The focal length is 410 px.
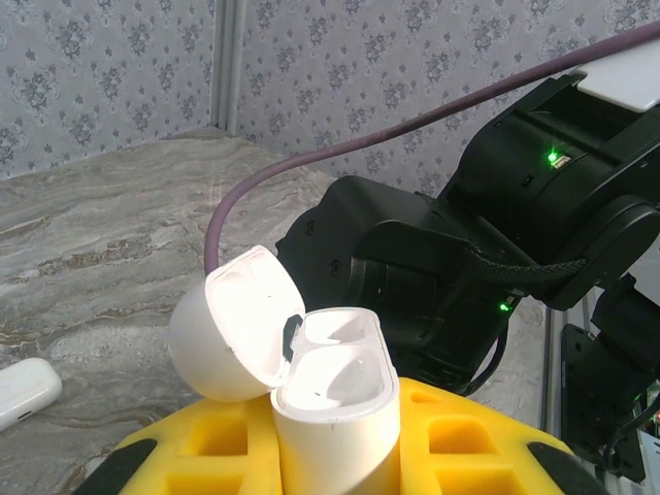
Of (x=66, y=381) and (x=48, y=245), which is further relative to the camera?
(x=48, y=245)

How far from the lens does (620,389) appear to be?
40.6cm

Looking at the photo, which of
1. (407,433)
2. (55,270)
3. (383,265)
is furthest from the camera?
(55,270)

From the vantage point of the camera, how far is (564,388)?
433 mm

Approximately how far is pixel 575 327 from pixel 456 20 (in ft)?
1.619

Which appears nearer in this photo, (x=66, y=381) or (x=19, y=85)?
(x=66, y=381)

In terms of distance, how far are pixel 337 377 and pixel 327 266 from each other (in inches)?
3.46

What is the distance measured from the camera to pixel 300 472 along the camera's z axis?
61 mm

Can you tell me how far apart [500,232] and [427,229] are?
0.054 meters

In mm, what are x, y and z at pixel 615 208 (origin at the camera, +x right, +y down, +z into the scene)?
(109, -15, 156)

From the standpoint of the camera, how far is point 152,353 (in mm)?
364

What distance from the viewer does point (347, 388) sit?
69mm

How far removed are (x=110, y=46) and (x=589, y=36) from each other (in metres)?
0.711

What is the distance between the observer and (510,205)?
0.585 feet

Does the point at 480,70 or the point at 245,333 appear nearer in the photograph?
the point at 245,333

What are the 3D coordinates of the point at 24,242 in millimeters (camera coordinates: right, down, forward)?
(-345, -6, 444)

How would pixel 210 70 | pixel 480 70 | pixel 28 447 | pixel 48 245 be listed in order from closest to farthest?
pixel 28 447, pixel 48 245, pixel 480 70, pixel 210 70

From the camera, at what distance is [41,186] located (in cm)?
53.8

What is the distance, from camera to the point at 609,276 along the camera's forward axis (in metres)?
0.172

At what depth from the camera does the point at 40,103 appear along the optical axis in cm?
55.9

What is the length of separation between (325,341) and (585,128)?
157 millimetres

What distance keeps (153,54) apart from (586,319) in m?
0.805

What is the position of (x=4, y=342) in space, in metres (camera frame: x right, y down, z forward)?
(-0.281, 0.081, 0.340)
